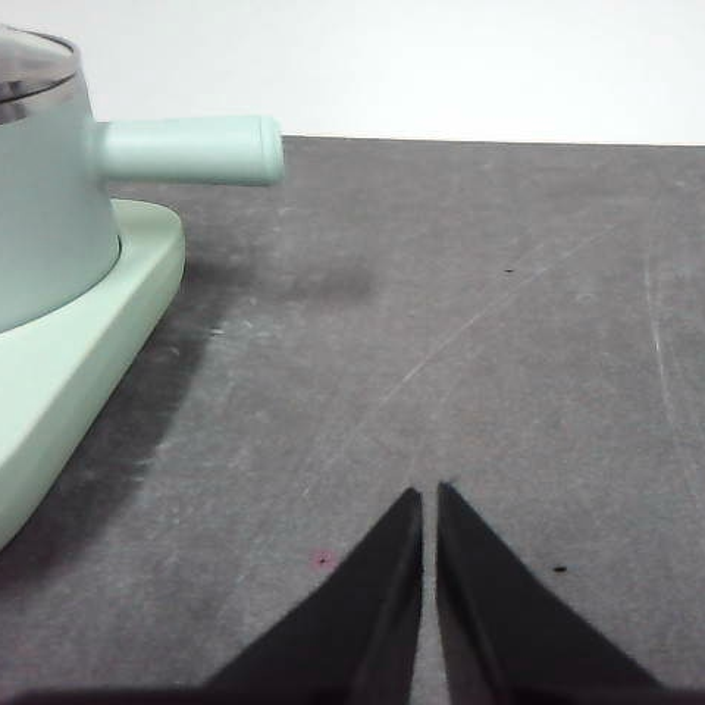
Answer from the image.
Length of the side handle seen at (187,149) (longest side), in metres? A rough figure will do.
0.08 metres

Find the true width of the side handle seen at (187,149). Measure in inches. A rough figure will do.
1 inch

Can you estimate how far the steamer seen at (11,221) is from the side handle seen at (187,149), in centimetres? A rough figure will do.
8 centimetres

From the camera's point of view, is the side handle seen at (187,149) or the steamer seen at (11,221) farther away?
The side handle

